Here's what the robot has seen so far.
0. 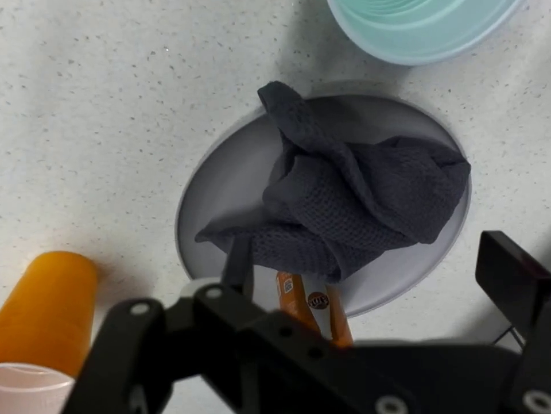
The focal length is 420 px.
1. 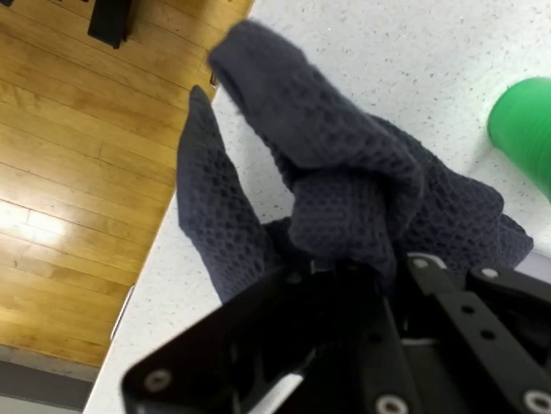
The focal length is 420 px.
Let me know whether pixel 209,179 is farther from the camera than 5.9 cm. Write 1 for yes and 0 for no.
1
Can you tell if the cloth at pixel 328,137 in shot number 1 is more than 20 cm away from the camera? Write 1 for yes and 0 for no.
0
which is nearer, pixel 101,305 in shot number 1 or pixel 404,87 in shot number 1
Pixel 404,87 in shot number 1 is nearer.
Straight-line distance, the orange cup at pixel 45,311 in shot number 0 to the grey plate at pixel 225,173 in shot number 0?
16.6 cm
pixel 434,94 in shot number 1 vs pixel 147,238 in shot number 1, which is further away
The more distant is pixel 147,238 in shot number 1.
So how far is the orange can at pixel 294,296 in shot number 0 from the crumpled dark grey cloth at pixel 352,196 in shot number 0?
Straight line: 12.7 cm.
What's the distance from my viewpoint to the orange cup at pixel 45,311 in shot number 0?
31.0 cm, roughly.
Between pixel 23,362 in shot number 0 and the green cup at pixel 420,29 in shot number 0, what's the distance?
Around 30.0 cm, point to point.
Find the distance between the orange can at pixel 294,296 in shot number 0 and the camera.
The orange can at pixel 294,296 in shot number 0 sits about 37.0 cm away.
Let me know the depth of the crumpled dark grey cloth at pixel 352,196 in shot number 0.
28.3 cm or so.
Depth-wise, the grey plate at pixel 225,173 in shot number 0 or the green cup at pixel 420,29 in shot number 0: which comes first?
the green cup
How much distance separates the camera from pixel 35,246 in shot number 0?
Maybe 36.0 cm.
